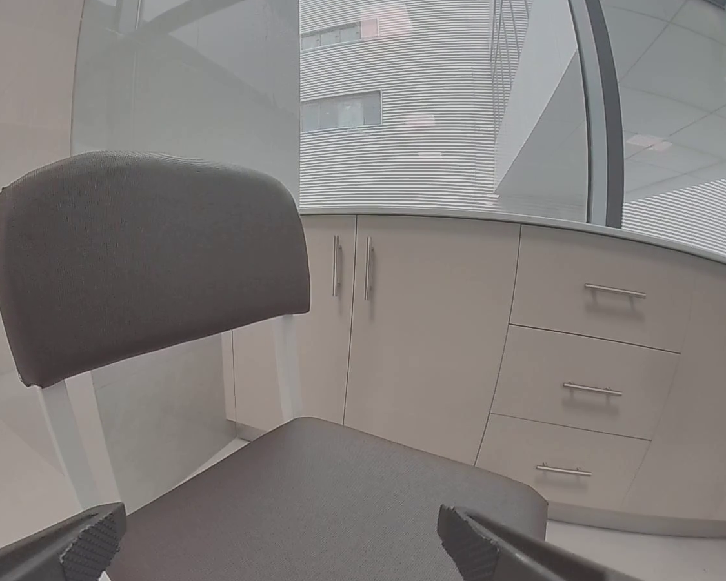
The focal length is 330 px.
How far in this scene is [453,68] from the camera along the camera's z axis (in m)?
1.155

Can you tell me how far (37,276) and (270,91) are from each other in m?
1.189

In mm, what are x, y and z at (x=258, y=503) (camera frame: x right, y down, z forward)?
(-99, 218, 286)

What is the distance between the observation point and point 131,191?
251 millimetres

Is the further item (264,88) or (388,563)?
(264,88)

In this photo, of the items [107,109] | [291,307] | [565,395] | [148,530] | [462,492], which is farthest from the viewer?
[565,395]

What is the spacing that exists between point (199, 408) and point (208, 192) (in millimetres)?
776

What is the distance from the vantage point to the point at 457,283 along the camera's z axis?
791 mm

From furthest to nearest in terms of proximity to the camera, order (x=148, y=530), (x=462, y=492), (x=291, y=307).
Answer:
(x=291, y=307), (x=462, y=492), (x=148, y=530)

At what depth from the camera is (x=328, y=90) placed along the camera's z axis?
4.299 ft

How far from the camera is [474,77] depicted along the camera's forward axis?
1146mm

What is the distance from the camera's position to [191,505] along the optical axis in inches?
10.40

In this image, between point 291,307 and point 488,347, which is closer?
point 291,307

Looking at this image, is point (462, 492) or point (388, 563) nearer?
point (388, 563)

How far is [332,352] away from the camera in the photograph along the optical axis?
0.887 meters

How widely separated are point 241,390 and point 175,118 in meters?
0.809

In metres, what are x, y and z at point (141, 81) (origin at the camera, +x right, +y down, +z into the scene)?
(-0.455, -0.495, 0.590)

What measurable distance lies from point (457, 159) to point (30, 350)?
4.299ft

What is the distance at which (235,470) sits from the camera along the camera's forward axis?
335mm

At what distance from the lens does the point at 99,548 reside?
0.170 feet

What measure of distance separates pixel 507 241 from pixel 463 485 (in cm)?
55.4

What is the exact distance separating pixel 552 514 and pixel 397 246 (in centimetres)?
89.5

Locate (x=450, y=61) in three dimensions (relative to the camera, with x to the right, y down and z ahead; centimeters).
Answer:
(35.5, -84.6, 115.9)
